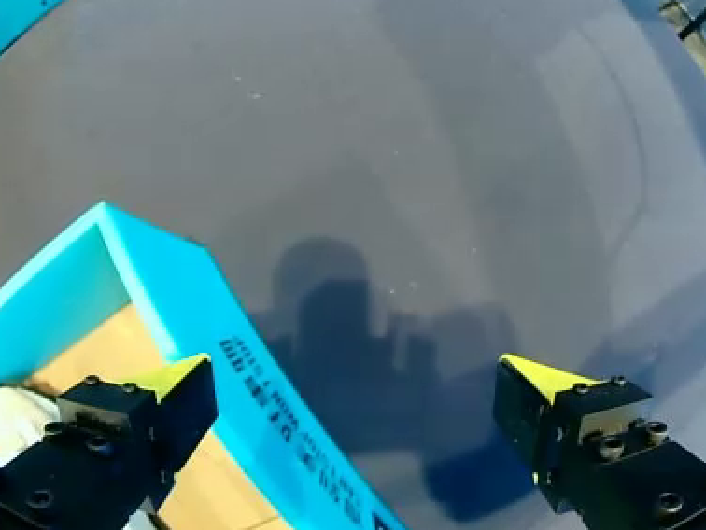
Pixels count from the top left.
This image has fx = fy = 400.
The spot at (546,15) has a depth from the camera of 33 centimeters.
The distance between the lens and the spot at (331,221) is 30 centimeters.
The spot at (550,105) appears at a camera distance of 32 centimeters.
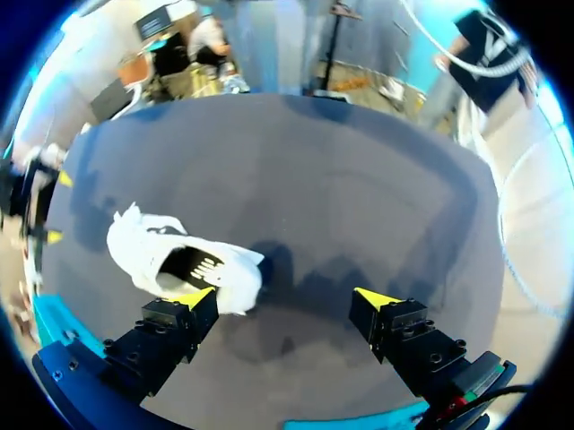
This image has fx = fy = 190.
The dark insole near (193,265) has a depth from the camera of 23 centimeters.
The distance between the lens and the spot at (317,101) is 35 centimeters.
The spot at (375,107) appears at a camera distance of 132 centimeters.
